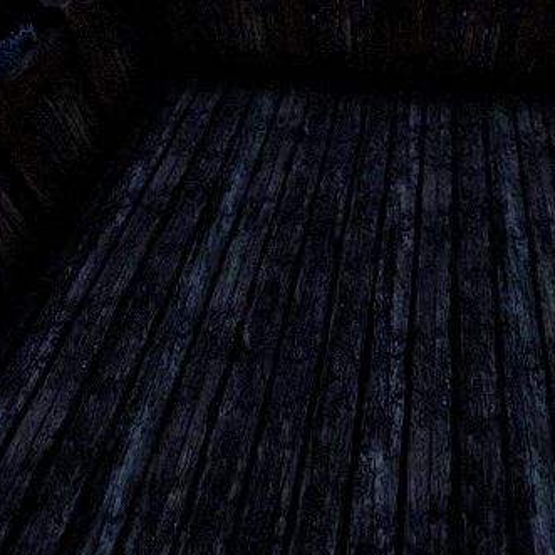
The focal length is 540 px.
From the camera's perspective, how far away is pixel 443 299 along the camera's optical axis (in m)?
3.16

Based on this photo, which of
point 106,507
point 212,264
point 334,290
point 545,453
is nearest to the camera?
point 545,453

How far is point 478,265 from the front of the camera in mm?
3289

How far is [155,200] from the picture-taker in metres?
4.03

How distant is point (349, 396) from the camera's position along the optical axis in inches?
112

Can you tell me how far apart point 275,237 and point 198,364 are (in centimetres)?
103

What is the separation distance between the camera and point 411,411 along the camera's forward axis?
2751 millimetres

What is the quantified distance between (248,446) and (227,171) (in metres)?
2.16

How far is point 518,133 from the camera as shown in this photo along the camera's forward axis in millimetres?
4079

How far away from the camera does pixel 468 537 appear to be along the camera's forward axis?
234 centimetres

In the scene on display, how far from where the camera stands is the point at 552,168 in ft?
12.4

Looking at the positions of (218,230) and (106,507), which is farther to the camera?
(218,230)

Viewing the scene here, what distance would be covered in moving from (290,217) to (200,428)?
157 centimetres

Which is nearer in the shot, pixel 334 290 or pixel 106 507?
pixel 106 507

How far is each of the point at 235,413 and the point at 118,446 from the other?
593 millimetres

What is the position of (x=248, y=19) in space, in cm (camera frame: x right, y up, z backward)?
(-21, 216, -454)

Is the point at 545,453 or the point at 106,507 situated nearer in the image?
the point at 545,453

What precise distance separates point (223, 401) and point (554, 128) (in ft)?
11.0

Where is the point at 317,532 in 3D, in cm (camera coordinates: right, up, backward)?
(20, -116, -246)

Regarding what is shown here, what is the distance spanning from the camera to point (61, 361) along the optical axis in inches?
128

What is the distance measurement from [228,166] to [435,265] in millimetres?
1781

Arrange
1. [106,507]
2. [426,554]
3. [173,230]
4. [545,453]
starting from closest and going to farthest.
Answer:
[426,554], [545,453], [106,507], [173,230]

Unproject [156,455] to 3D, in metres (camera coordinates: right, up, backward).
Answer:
(-0.58, -0.88, -2.81)
